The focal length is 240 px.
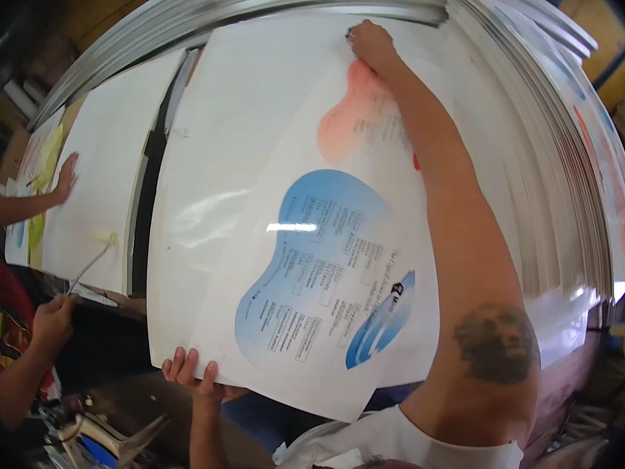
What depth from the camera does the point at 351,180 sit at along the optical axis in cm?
34.5

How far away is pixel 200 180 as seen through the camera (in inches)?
13.70

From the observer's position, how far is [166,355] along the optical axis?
29.9 cm

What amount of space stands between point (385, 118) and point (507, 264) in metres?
0.304

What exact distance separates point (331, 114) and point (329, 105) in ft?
0.059

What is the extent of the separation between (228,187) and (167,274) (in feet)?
0.557

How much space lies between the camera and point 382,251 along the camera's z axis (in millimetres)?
323

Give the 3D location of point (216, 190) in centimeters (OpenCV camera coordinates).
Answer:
(-14.8, -6.7, 34.4)

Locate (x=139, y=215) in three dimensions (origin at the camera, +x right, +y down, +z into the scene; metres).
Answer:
(-0.372, -0.037, 0.417)

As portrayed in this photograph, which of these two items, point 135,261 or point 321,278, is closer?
point 321,278

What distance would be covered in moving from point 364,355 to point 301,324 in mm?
97

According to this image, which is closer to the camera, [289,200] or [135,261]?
[289,200]

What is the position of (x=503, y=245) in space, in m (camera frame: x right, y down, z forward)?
(0.196, 0.013, 0.188)

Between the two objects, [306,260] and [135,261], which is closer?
[306,260]

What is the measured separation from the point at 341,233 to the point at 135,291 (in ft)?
1.429

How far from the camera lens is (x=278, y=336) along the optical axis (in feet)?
0.995

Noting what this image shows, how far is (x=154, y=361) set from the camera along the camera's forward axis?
0.297 meters

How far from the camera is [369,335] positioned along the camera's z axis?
30.0 centimetres

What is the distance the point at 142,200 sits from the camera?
1.394 feet

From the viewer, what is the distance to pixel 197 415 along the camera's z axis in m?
0.313

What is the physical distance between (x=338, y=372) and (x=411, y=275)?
16.8 centimetres
